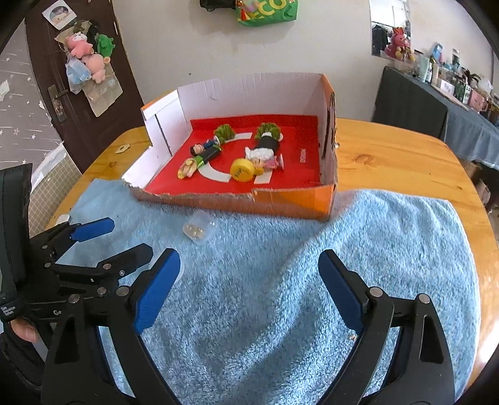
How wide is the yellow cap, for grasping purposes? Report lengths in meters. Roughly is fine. 0.03 m.
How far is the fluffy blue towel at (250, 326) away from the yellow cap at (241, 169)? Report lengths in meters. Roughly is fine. 0.18 m.
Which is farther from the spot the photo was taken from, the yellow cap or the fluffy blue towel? The yellow cap.
